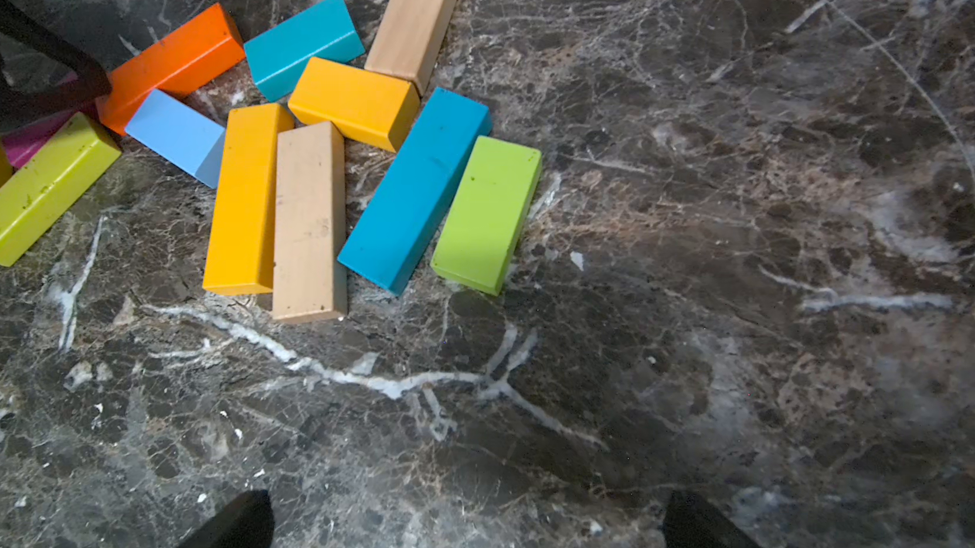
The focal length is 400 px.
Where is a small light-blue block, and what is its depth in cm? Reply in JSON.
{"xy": [176, 138], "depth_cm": 21.0}
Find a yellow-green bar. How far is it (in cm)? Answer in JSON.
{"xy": [45, 191], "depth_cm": 22.1}
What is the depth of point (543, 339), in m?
0.17
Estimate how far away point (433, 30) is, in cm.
19.7
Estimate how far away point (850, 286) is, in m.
0.15
